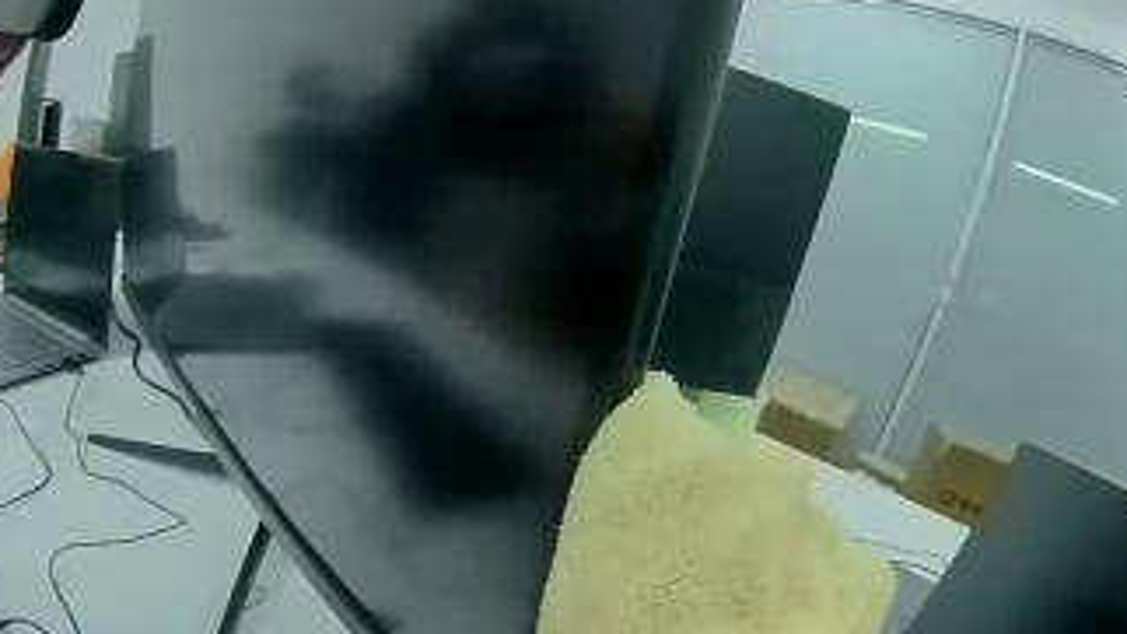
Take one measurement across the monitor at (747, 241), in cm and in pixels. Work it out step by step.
Real size ≈ 37.1 cm
Endpoints: (706, 387), (792, 88)
Size in pixels = sqrt((792 - 706)^2 + (387 - 88)^2) = 311 px
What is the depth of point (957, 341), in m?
2.121
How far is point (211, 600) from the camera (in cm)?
27.3
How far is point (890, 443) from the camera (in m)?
2.335
